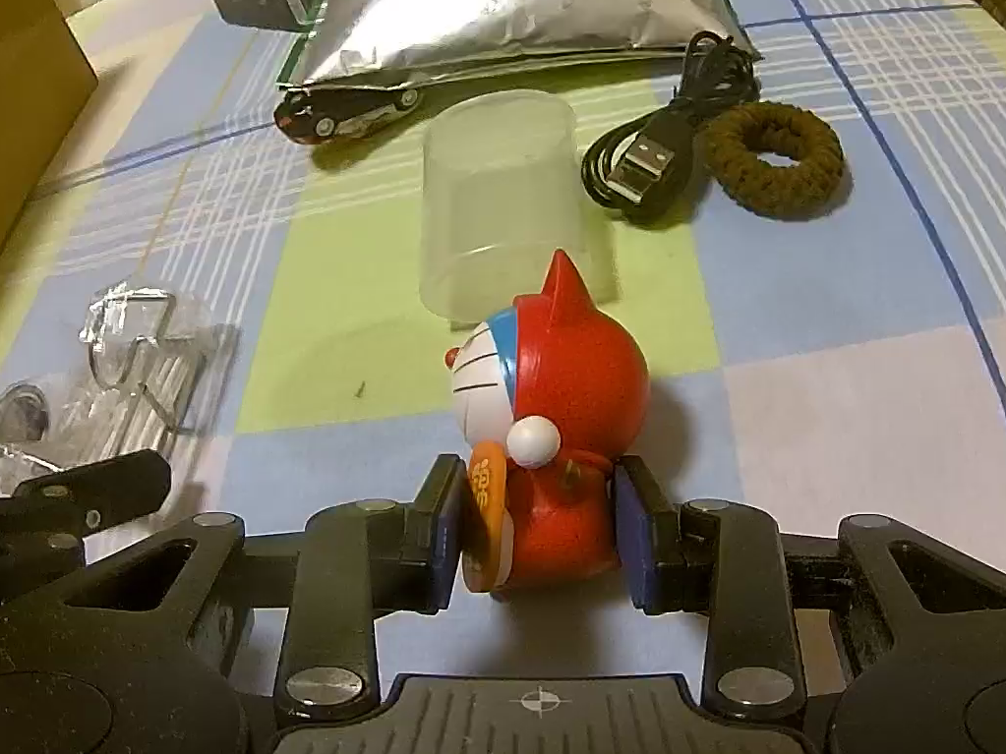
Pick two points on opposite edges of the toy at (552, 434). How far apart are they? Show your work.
Actual size ≈ 5.6 cm
Edges: (541, 291), (564, 580)
Apparent size = √((564 - 541)² + (580 - 291)²) = 290 px
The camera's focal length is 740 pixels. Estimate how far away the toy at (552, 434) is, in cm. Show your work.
Distance from the camera = focal length × actual size / apparent size = 740 × 5.6 / 290 = 14.3 cm
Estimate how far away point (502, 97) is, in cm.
27.6
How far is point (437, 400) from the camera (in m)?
0.212
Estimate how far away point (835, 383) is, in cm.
18.6
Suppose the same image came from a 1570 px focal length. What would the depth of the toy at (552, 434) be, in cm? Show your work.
Distance from the camera = focal length × actual size / apparent size = 1570 × 5.6 / 290 = 30.3 cm
